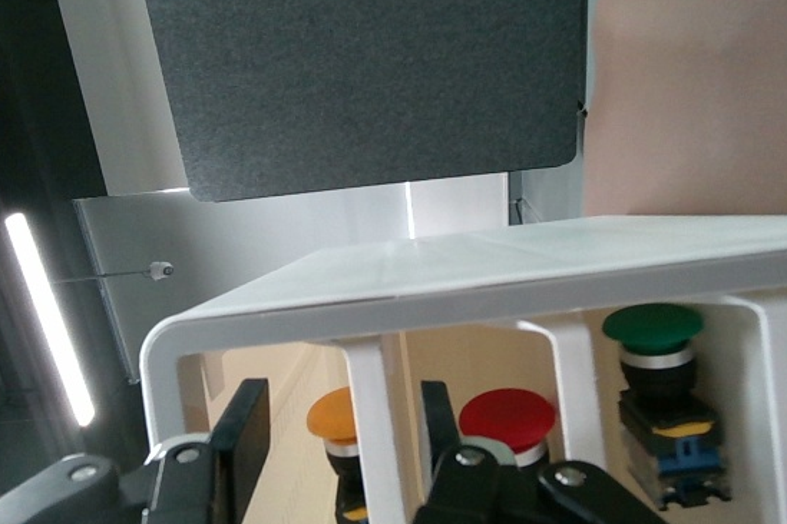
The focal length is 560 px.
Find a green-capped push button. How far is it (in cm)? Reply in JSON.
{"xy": [647, 328], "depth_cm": 22.6}
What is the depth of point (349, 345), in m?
0.178
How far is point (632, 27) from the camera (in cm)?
45.8
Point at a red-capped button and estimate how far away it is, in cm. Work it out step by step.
Position in the image: (516, 417)
Edge pixels: (469, 402), (548, 431)
Apparent size = √((548 - 469)² + (431 - 402)²) = 84 px
Physical size ≈ 3.5 cm
Distance from the camera = focal length · physical size / apparent size = 560 · 3.5 / 84 = 23.3 cm
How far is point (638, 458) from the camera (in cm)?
23.1
